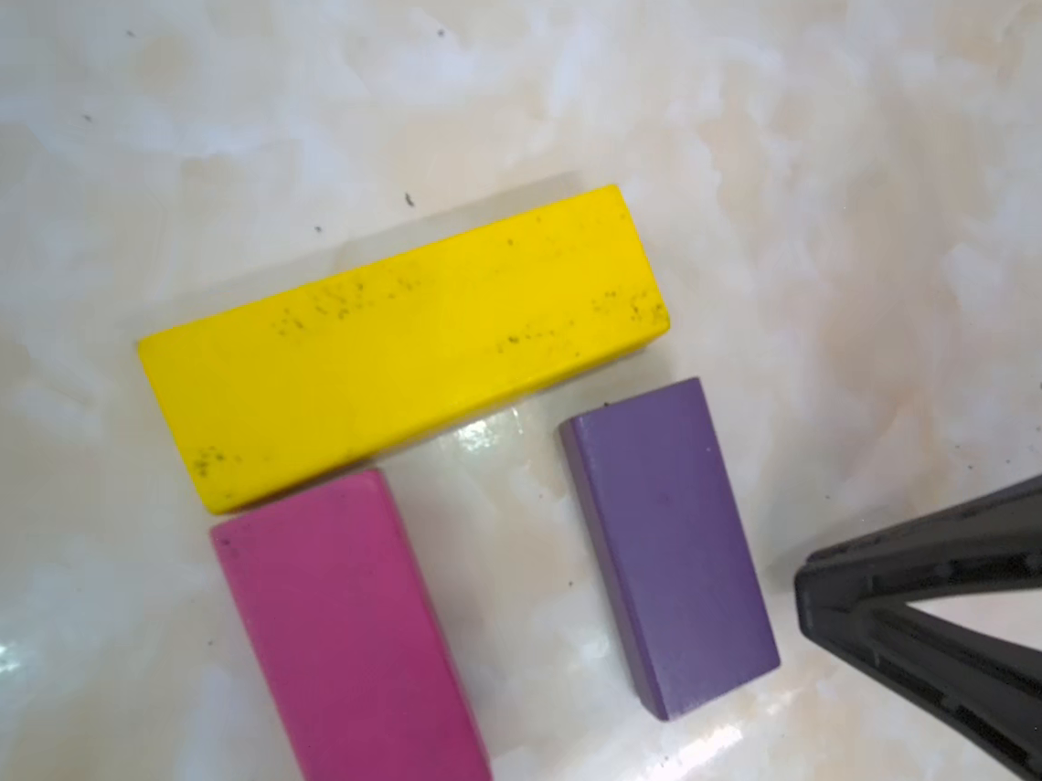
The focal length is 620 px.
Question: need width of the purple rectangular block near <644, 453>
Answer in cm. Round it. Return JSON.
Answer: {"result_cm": 3}

